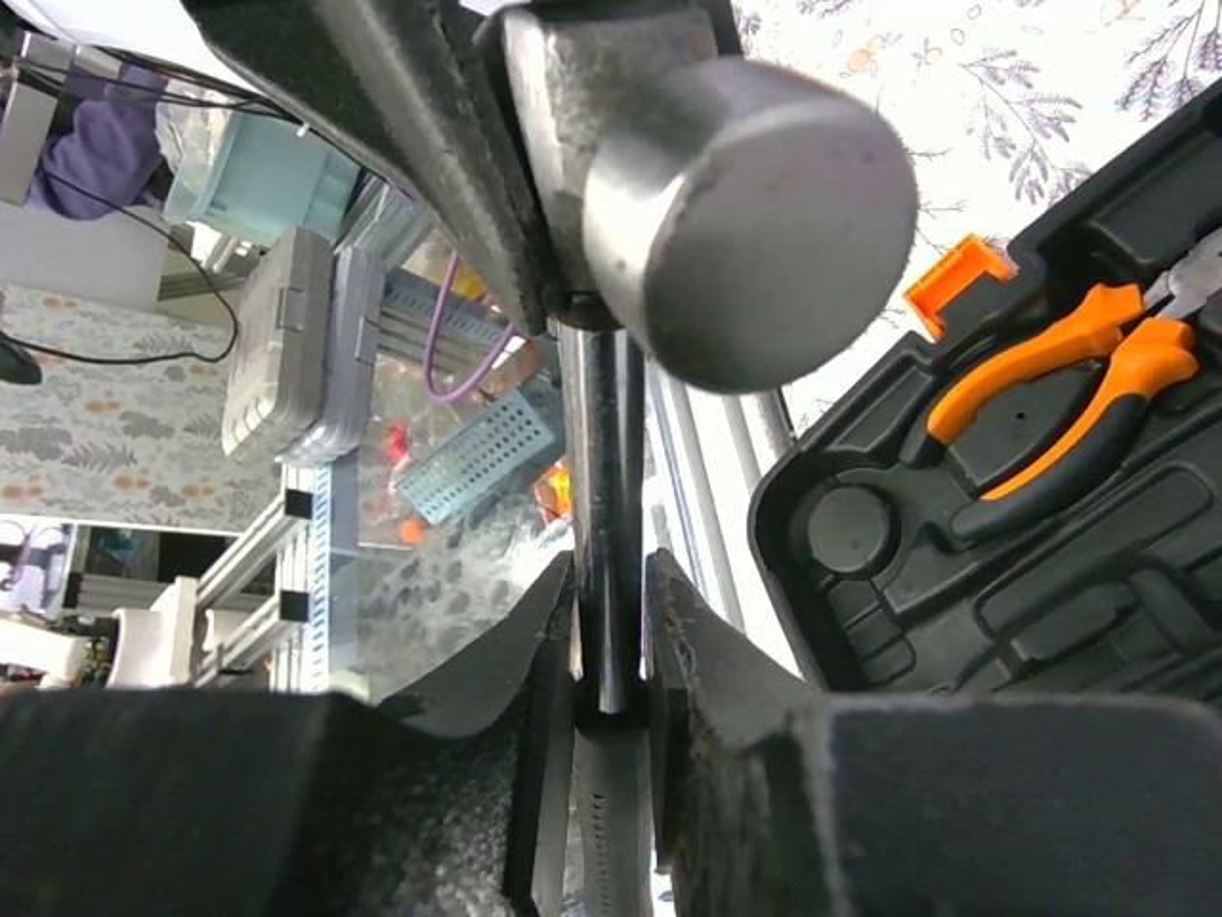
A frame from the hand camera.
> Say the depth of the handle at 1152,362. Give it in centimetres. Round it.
Approximately 23 cm.
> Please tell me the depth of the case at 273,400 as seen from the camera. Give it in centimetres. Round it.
Approximately 60 cm.
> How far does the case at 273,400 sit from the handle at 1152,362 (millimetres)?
Best guess: 582 mm.
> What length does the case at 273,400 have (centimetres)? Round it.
Maybe 21 cm.
